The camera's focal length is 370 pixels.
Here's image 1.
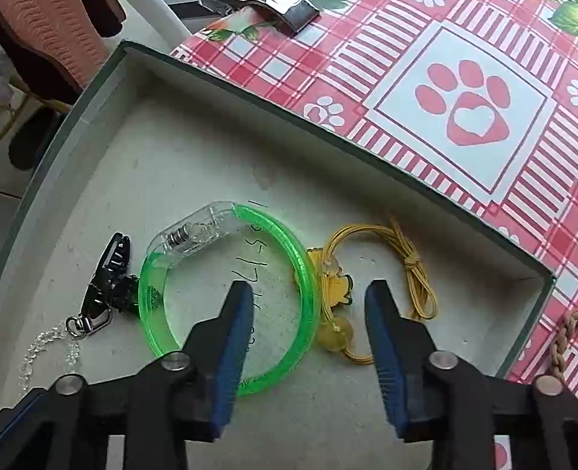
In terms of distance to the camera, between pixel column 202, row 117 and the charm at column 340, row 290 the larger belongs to pixel column 202, row 117.
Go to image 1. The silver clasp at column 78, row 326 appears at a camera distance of 16.3 centimeters.
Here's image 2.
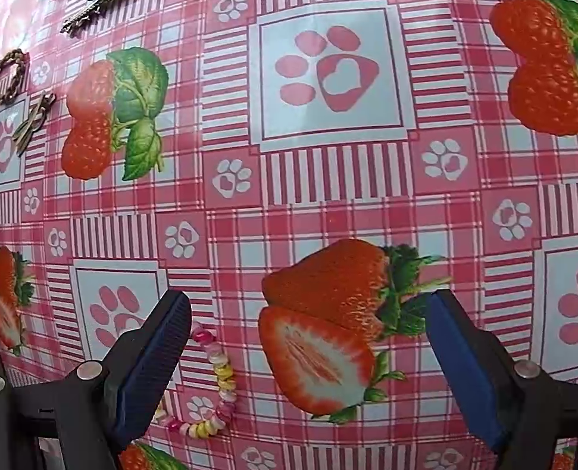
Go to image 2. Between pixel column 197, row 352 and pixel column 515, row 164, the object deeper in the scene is pixel column 197, row 352.
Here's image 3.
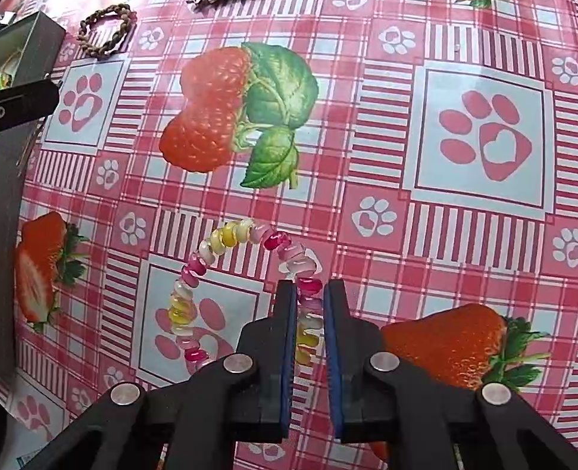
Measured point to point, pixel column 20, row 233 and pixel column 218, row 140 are 18.0 centimeters apart.
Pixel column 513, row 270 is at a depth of 14.3 centimeters.
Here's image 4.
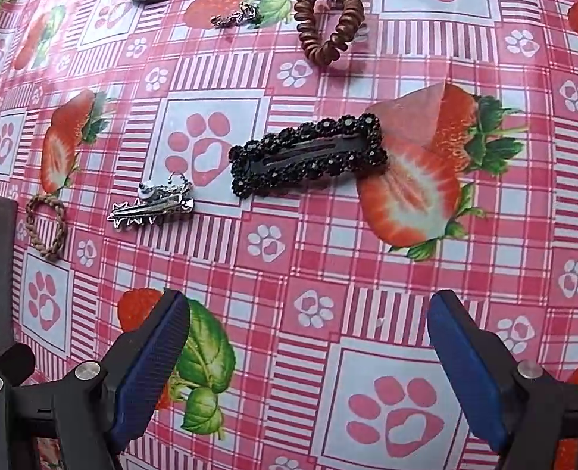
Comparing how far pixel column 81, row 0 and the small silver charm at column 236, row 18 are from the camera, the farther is pixel column 81, row 0.
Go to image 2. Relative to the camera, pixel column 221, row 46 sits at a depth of 17.0 centimeters.
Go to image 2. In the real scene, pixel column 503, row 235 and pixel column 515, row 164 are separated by 3.2 centimeters, point to point.
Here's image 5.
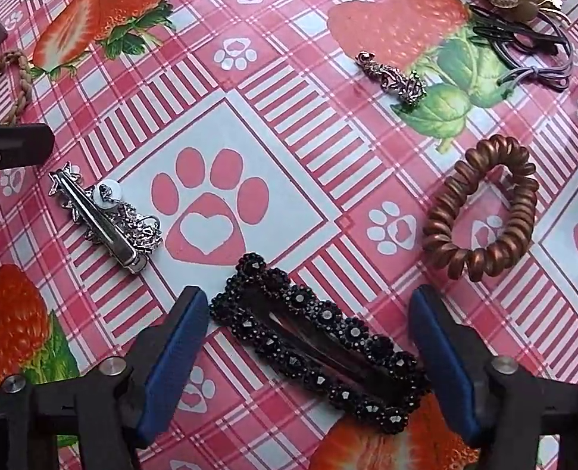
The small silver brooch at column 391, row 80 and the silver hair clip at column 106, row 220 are 12.5 centimeters apart.
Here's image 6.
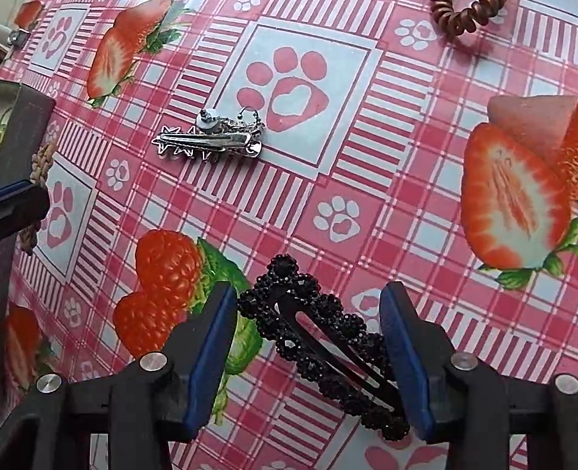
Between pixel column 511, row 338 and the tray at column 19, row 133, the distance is 32.5 centimeters.
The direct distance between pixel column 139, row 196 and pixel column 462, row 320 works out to 17.0 centimeters.
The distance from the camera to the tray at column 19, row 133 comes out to 21.3 centimeters.
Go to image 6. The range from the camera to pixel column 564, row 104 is 11.7 centimeters.
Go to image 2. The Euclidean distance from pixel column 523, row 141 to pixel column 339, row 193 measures 8.9 centimeters.
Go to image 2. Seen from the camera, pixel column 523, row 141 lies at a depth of 13.6 centimeters.
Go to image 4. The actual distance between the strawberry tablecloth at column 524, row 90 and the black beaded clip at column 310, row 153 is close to 11.8 centimeters.
